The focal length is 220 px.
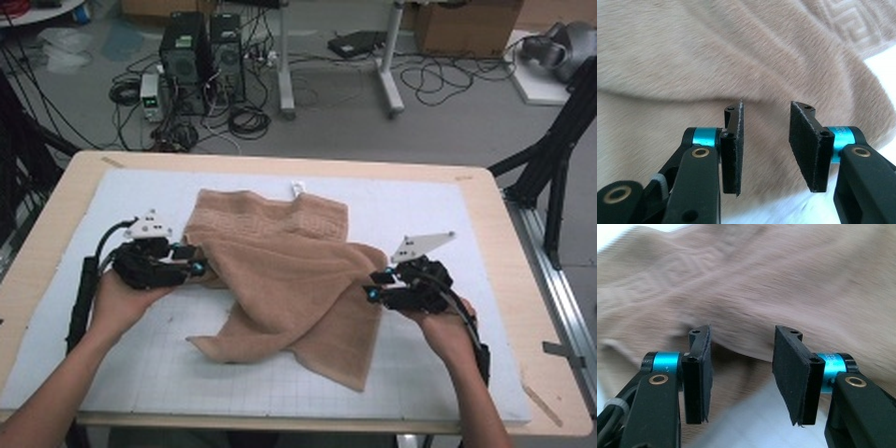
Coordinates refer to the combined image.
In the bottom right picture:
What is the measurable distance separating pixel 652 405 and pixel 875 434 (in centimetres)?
5.6

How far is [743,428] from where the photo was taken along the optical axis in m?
0.164

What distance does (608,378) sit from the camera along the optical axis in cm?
16.3

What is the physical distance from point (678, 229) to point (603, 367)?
8.02 inches

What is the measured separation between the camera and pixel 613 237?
262mm

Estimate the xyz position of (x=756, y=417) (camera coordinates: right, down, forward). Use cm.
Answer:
(0.7, 6.2, 17.0)

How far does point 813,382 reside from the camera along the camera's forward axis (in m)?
0.075

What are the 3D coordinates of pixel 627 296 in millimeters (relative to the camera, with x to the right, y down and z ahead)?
(-119, -39, 206)

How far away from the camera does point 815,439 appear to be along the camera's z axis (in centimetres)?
16.9

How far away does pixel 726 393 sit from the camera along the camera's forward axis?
0.562 feet

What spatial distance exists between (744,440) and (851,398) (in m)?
0.114

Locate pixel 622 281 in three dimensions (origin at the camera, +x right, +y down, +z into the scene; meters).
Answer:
(-0.132, -0.058, 0.220)

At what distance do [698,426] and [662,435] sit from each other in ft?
0.381

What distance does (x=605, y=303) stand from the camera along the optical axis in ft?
0.647

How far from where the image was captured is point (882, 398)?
0.221 feet

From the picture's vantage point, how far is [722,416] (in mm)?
166
